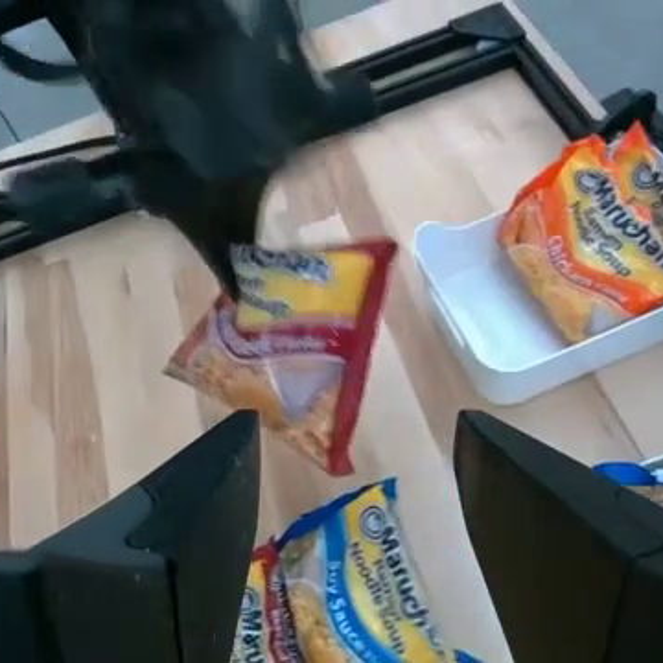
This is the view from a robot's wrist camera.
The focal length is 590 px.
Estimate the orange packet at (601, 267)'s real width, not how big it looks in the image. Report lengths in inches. A gripper closing on the orange packet at (601, 267) needs an opening of about 3.7 inches.
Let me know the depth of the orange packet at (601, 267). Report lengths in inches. Seen from the camera, the orange packet at (601, 267) lies at a depth of 16.0 inches.
